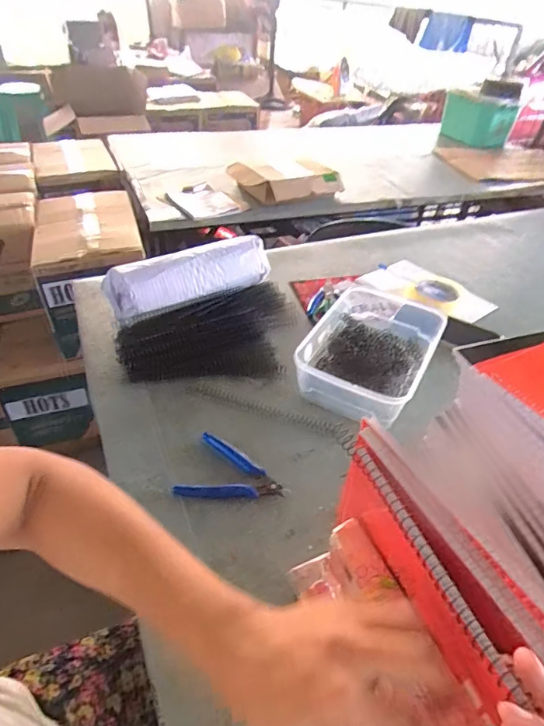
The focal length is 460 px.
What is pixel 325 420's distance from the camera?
601 millimetres

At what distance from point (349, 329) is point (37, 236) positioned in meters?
1.173

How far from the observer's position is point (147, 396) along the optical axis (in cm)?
64.0

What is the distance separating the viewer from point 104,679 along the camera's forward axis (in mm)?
507

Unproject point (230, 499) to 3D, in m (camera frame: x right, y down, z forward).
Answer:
(-0.046, 0.151, 0.510)

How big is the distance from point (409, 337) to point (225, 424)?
33.1 cm

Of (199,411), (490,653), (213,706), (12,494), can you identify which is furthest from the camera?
(199,411)

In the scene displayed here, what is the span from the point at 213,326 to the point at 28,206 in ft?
3.902

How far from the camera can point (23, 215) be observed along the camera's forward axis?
5.042 feet

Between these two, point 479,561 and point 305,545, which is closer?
point 479,561

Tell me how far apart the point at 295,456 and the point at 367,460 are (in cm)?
20.9

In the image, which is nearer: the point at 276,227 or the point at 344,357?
the point at 344,357

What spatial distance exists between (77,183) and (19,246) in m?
0.508

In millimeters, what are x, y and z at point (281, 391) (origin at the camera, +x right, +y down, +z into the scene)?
(14, 40, 644)

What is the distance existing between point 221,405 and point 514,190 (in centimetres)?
182.3

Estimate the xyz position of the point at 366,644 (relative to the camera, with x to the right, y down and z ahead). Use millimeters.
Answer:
(49, 146, 238)

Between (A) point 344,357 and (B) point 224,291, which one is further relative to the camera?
(B) point 224,291

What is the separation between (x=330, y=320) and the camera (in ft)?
2.255

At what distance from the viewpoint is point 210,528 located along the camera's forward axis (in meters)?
0.488

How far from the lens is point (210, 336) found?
2.305 feet

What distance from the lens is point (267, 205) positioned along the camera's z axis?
1528 millimetres

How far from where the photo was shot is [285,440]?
0.579 m

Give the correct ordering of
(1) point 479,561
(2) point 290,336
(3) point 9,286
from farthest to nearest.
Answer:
(3) point 9,286
(2) point 290,336
(1) point 479,561
